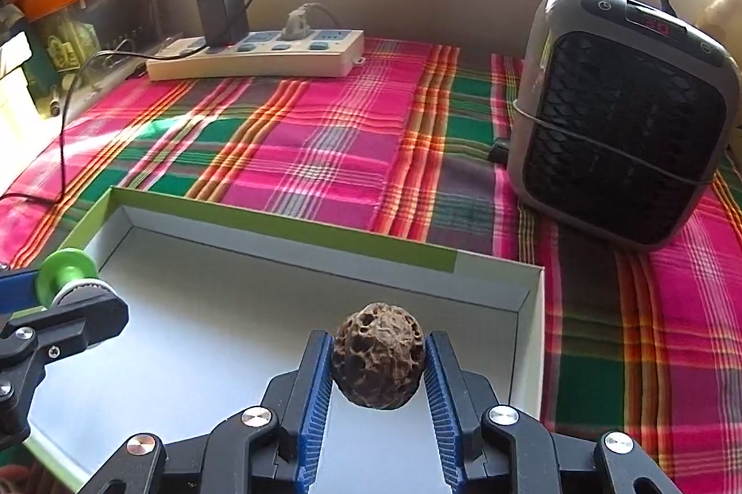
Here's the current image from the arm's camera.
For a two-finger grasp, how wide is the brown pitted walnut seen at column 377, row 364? 27 mm.
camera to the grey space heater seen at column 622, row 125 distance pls 151 mm.
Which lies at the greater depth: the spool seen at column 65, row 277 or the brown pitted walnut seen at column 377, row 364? The spool.
